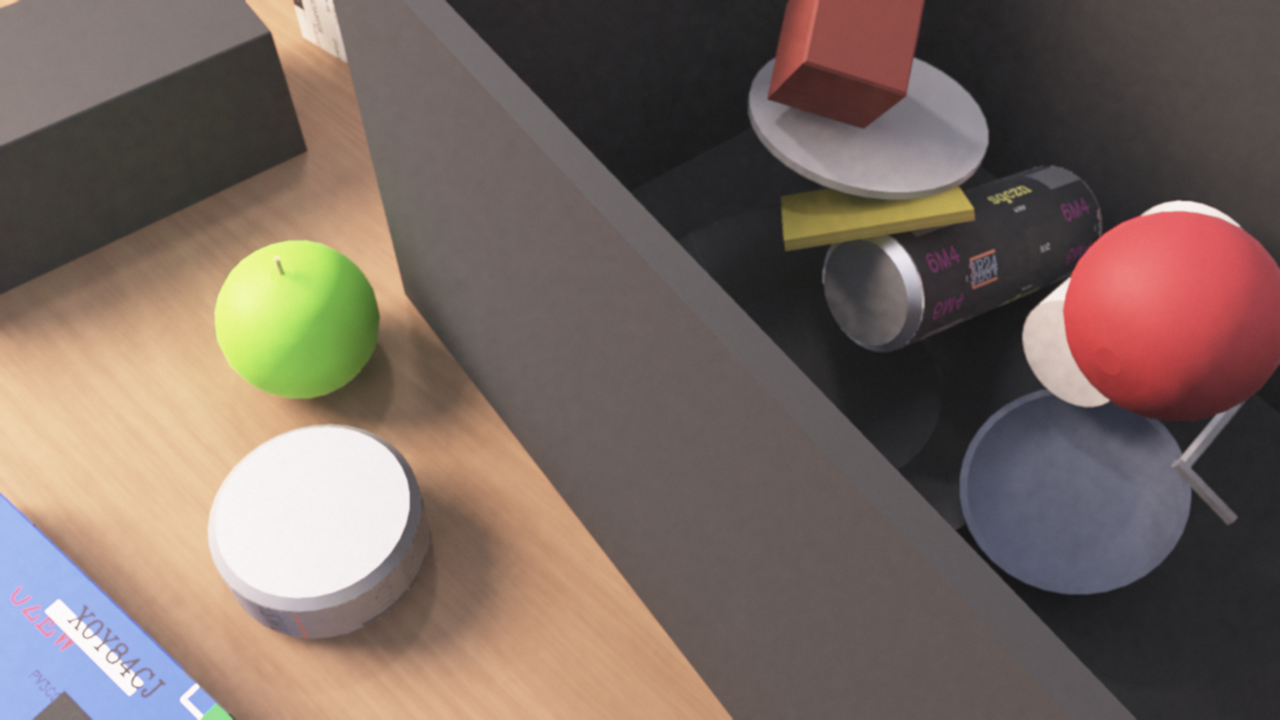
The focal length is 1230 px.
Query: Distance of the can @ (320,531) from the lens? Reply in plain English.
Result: The distance from the camera to the can @ (320,531) is 49.0 centimeters.
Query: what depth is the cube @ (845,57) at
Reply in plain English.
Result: The cube @ (845,57) appears at a camera distance of 47.8 centimeters.
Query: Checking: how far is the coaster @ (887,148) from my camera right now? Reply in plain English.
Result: Along the camera's viewing axis, the coaster @ (887,148) is 51.7 centimeters out.
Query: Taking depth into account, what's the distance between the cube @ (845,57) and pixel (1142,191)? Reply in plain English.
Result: Pixel (1142,191) lies at a distance from the cube @ (845,57) of about 17.9 centimeters.
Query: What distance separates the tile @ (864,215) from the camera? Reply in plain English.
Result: The tile @ (864,215) has a depth from the camera of 49.8 centimeters.
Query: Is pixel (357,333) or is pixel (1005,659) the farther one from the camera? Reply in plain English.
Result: Between pixel (1005,659) and pixel (357,333), the one that lies farther from the camera is pixel (357,333).
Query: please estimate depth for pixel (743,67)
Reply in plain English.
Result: The range from the camera to pixel (743,67) is 62.5 centimeters.
